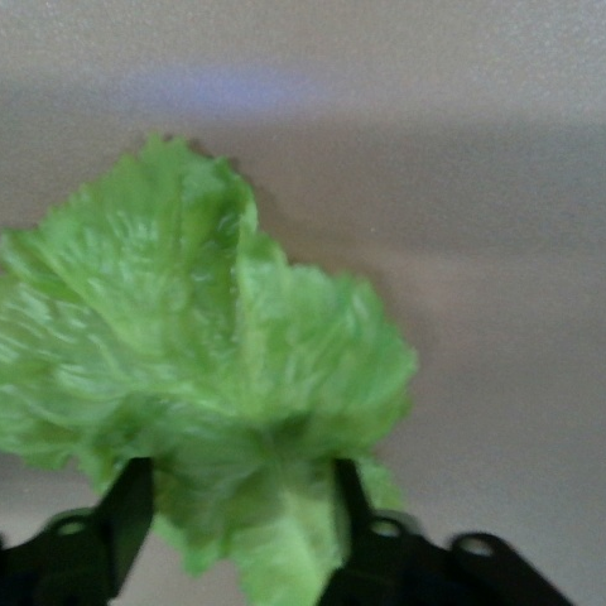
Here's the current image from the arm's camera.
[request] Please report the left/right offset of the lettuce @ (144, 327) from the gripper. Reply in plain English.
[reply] The lateral offset of the lettuce from the gripper fingertips is 2.3cm to the left.
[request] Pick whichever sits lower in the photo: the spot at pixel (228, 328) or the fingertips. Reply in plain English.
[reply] The fingertips are lower in the photo.
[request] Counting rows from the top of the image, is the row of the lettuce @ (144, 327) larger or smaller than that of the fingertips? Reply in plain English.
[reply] The row number is smaller for the lettuce @ (144, 327).
